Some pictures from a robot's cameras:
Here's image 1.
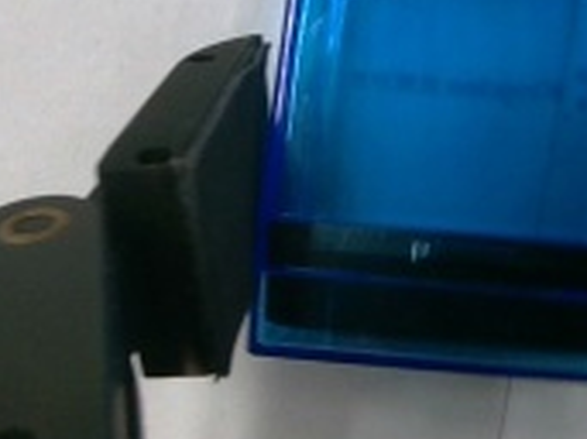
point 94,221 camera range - 2.9 inches
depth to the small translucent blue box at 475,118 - 3.3 inches
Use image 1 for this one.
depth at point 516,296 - 3.2 inches
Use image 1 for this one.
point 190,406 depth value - 4.5 inches
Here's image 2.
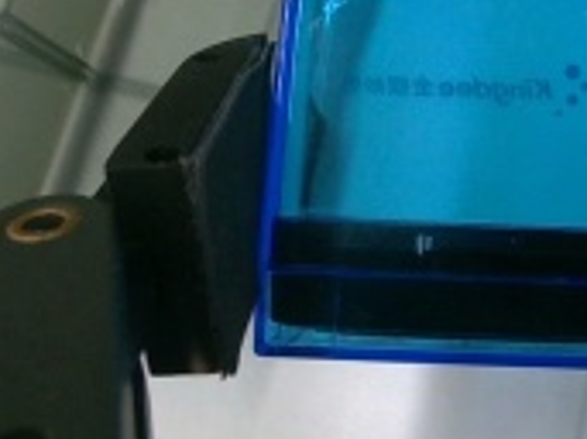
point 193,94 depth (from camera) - 3.6 inches
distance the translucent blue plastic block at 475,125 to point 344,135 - 0.7 inches
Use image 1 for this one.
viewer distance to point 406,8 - 3.3 inches
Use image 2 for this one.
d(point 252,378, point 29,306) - 5.3 inches
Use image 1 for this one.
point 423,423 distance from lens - 4.3 inches
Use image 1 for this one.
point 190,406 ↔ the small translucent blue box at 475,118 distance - 2.4 inches
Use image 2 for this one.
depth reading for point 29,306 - 2.7 inches
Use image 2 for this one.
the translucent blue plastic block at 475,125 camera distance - 3.6 inches
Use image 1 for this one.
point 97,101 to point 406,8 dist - 2.1 inches
